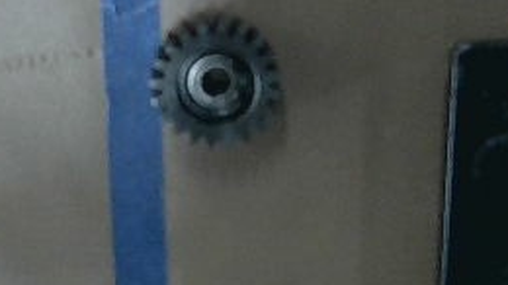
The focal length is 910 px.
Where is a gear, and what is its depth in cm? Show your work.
Pixel: (213, 75)
Endpoints: (215, 14), (215, 143)
Apparent span = 143 − 14 = 129 px
True span ≈ 2.2 cm
Distance = focal length × true span / apparent span = 910 × 2.2 / 129 = 15.5 cm
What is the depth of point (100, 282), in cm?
17.1
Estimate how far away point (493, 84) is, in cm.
15.2
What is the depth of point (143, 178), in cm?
16.5
